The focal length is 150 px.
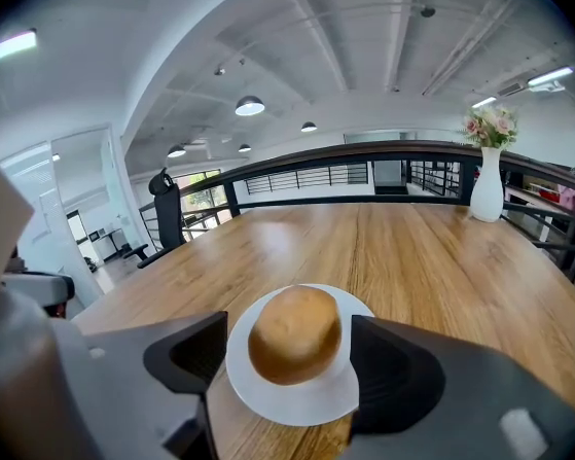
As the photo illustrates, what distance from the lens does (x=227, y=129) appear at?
16.750 ft

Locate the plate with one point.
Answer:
(295, 402)

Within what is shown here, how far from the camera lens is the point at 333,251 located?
289mm

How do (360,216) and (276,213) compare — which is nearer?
(360,216)

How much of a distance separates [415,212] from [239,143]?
22.574 feet

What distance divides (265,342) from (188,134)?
251.76 inches

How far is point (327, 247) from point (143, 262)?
1063 mm

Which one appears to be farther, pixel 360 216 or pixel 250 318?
pixel 360 216

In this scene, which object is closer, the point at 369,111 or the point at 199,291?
the point at 199,291

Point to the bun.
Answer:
(295, 332)

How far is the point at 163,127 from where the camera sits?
3557 mm

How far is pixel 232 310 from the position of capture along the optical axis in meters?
0.191

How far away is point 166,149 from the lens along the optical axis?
13.305ft

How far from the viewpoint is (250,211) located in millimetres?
755

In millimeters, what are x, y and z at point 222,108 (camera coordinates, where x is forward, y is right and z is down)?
(3984, -1991, -3803)

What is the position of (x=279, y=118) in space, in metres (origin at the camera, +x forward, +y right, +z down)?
(5.347, -0.311, -4.301)

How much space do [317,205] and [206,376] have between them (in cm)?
63.1

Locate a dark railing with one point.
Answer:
[368, 168]

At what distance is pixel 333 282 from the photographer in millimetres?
212

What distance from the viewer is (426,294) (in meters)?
0.150
